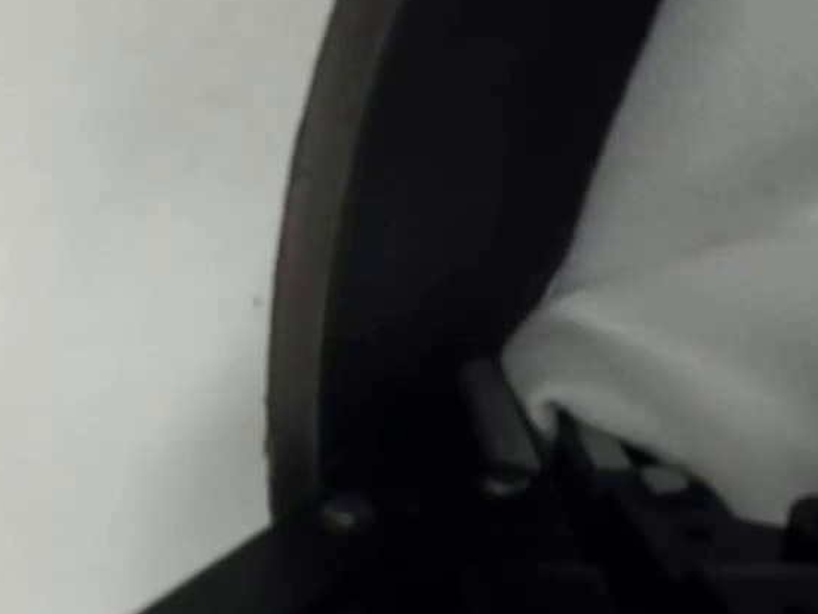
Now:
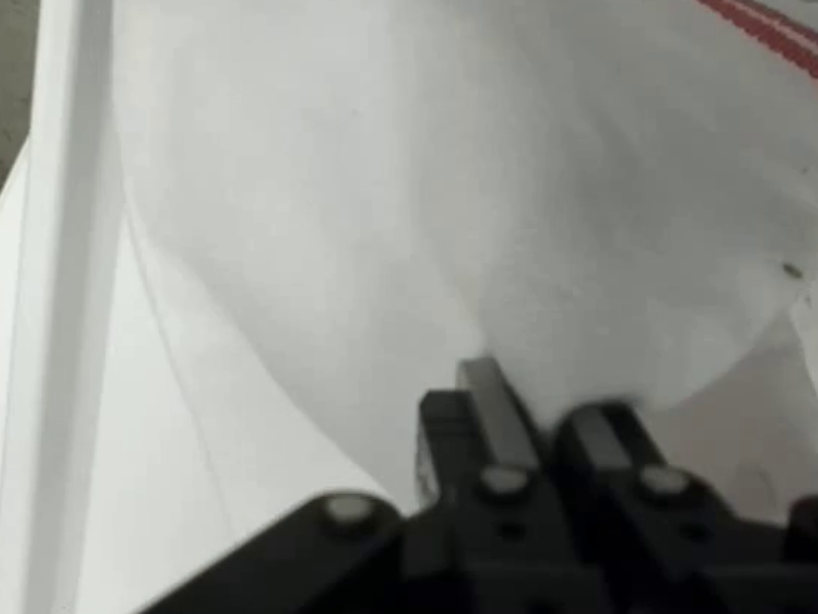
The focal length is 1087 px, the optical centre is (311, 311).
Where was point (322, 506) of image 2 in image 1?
on the gripper
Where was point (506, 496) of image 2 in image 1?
on the gripper
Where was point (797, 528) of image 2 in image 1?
on the gripper
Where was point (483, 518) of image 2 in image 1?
on the gripper
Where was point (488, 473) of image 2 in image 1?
on the gripper
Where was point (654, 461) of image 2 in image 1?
on the gripper
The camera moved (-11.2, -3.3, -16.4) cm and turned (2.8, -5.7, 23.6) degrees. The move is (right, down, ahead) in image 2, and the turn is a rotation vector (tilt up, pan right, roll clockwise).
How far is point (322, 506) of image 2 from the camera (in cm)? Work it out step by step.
In image 1: it moves with the camera, so can't triangulate
Estimated depth ≈ 12.1 cm
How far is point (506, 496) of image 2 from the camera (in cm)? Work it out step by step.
In image 1: it moves with the camera, so can't triangulate
Estimated depth ≈ 12.6 cm
